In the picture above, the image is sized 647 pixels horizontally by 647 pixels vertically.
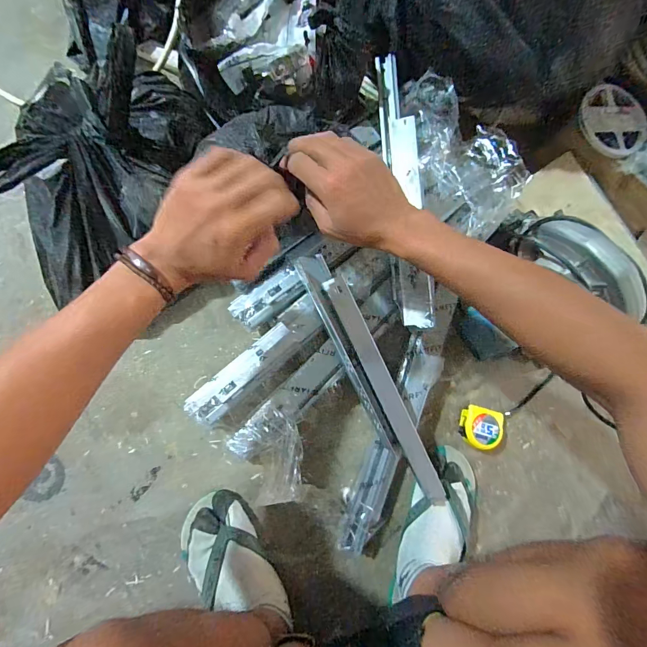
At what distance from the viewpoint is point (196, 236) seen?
29.0cm

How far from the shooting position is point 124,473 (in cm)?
54.8

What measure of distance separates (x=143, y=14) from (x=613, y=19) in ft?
2.407

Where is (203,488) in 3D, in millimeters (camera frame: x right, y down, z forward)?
(-186, 255, 558)

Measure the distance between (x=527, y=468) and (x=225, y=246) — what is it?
0.627 meters

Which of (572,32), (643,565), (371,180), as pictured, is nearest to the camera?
(643,565)

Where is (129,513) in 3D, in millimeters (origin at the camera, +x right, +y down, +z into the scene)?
(-290, 284, 544)

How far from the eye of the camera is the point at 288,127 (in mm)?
402

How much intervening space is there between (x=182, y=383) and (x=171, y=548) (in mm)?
245

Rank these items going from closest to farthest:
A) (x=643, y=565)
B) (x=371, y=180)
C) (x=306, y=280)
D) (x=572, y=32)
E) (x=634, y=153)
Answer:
(x=643, y=565) < (x=371, y=180) < (x=306, y=280) < (x=572, y=32) < (x=634, y=153)

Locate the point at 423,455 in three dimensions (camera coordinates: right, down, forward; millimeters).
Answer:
(147, 192, 517)

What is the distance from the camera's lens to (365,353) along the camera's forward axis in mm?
485

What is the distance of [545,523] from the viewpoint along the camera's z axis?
598 mm

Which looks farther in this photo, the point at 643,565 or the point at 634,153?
the point at 634,153

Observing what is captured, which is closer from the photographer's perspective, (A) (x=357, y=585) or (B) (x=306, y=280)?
(B) (x=306, y=280)

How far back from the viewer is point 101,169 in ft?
1.400

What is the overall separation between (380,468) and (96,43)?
79.7cm

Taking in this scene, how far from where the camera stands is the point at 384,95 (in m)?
0.524

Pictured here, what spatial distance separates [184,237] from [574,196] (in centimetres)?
66.9

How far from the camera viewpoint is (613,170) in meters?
0.624

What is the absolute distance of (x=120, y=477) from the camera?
0.546 meters

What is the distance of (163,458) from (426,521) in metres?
0.410

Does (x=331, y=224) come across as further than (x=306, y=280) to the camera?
No
